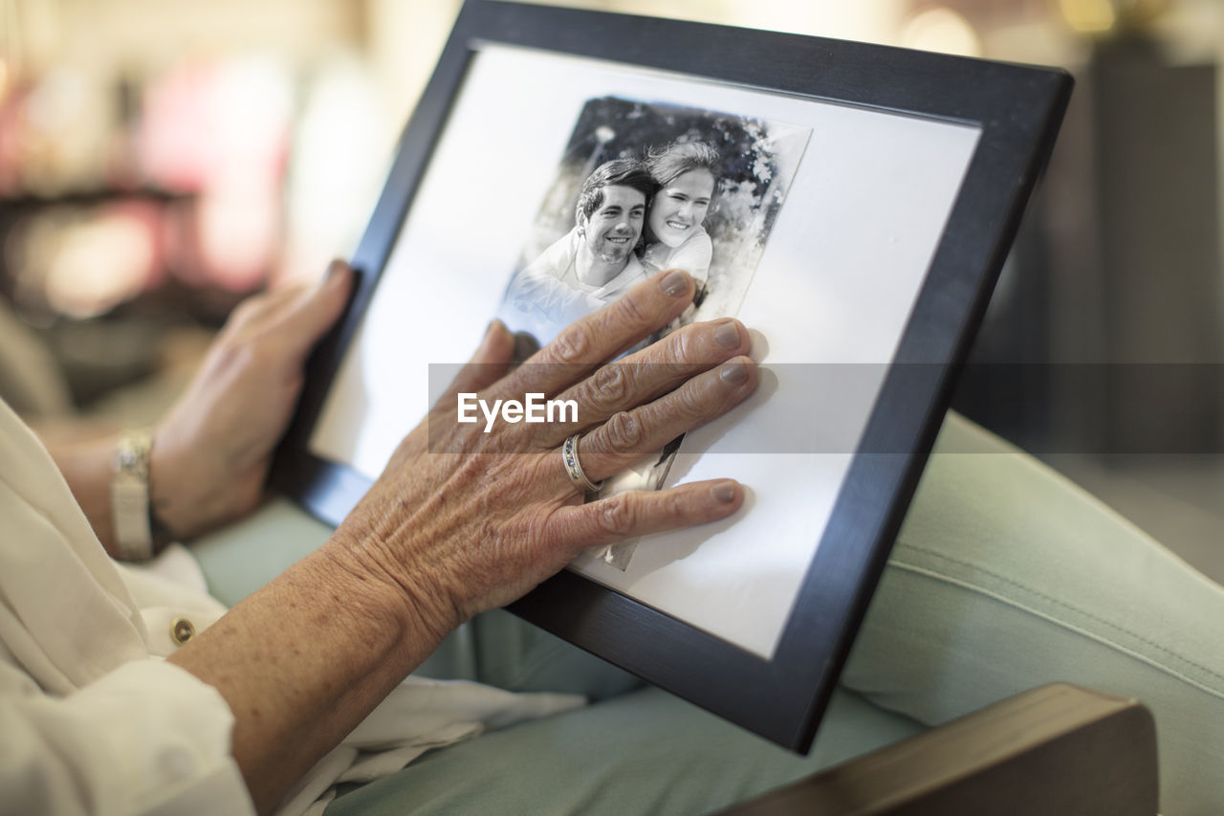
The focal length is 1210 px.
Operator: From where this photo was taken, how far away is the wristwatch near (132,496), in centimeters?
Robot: 51.4cm
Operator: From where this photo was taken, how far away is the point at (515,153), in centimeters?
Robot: 46.7cm
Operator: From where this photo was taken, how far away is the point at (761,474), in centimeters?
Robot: 37.0cm
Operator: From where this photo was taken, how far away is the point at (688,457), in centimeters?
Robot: 38.4cm
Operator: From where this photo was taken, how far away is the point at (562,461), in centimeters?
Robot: 39.5cm
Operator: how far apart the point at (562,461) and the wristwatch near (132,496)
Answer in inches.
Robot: 8.8in
